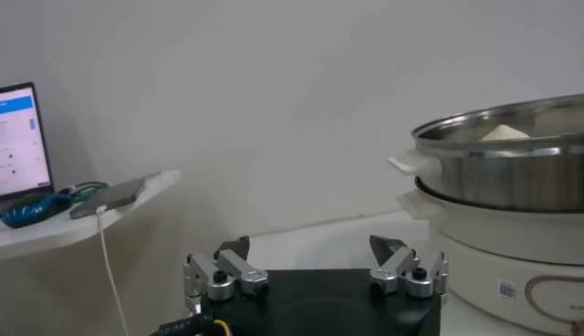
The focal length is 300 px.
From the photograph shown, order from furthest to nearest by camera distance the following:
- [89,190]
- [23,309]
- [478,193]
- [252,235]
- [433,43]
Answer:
[23,309], [252,235], [433,43], [89,190], [478,193]

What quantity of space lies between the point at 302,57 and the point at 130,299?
2.563 ft

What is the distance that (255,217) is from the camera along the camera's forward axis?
75.3cm

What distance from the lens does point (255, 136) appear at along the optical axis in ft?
2.311

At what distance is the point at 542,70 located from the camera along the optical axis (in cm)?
63.3

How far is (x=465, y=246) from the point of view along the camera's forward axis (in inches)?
13.91

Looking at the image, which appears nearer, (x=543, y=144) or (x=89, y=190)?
(x=543, y=144)

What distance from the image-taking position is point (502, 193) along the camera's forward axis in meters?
0.299

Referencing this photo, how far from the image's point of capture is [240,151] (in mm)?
714

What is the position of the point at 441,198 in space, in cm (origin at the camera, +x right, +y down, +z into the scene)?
(17.8, 3.0, 35.8)

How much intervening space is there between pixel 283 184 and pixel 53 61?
1.973 ft

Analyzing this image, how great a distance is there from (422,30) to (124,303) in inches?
39.81

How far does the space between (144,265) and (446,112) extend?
84.0 cm

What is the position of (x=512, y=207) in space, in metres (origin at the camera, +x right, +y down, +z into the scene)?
(0.218, 0.034, 0.296)

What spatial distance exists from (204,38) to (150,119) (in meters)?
0.225

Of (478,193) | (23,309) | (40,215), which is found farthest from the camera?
(23,309)

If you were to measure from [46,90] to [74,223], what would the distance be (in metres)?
0.525

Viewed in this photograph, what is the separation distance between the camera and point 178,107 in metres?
0.696

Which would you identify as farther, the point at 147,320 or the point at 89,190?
the point at 147,320

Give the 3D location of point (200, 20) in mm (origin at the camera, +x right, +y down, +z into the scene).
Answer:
(-200, -330, 650)

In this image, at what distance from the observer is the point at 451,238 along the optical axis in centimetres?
36.9

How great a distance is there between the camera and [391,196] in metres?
0.722

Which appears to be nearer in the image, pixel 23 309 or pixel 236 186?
pixel 236 186
